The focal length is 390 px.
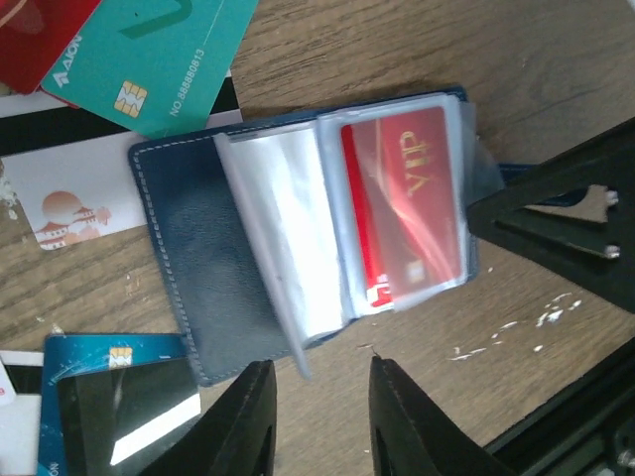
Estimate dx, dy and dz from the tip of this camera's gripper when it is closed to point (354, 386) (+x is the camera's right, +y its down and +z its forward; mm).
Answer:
(17, 44, 116)

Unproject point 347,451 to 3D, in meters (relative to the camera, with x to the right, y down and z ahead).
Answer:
(0.015, 0.119, 0.219)

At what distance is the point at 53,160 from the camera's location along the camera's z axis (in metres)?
0.139

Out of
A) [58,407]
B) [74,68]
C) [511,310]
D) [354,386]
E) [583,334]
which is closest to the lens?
[74,68]

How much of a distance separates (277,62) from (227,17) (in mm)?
25

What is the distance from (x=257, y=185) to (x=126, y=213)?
52 millimetres

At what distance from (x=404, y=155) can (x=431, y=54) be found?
0.054 metres

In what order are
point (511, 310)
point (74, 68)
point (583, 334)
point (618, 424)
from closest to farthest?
point (74, 68) → point (511, 310) → point (583, 334) → point (618, 424)

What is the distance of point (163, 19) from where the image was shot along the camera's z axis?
0.141 m

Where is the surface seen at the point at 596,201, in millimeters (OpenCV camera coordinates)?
(179, -26, 250)

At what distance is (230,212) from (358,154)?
60mm

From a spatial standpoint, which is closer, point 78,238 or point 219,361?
point 78,238

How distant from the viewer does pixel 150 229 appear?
15.4cm

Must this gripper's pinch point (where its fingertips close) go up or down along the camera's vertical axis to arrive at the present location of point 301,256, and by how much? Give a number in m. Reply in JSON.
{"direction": "up", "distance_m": 0.028}

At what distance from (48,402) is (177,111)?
127 millimetres

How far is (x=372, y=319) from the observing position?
0.674 ft

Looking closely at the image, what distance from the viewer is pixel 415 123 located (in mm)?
173

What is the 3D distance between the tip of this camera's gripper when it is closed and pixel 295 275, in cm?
7.9

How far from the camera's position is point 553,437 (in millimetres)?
288

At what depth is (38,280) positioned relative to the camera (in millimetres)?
146

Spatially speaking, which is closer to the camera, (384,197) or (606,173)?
(606,173)

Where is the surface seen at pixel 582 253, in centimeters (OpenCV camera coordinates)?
(11.0, 0.5, 16.2)

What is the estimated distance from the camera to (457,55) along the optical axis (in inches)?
7.49

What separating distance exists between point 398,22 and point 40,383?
215 millimetres

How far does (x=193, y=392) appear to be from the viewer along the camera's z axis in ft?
0.579

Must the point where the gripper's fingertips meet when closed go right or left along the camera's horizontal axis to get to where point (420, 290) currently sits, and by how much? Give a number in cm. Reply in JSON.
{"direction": "right", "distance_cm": 4.8}

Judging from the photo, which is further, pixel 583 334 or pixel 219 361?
pixel 583 334
